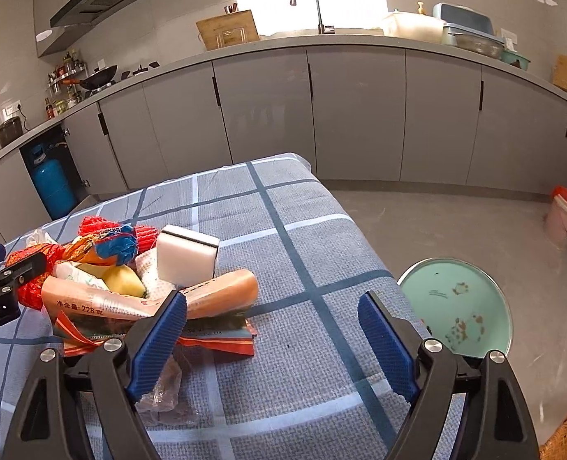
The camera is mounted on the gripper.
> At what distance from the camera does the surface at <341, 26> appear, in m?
Roughly 1.143 m from the viewpoint.
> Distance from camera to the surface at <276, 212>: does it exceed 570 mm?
nope
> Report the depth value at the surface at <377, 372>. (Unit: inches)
It's about 6.3 in away.
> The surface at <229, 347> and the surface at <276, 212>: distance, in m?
approx 0.201 m
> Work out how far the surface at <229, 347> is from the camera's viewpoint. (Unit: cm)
16.9 cm from the camera.
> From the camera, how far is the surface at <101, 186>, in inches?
The surface at <101, 186> sits about 58.8 in away.
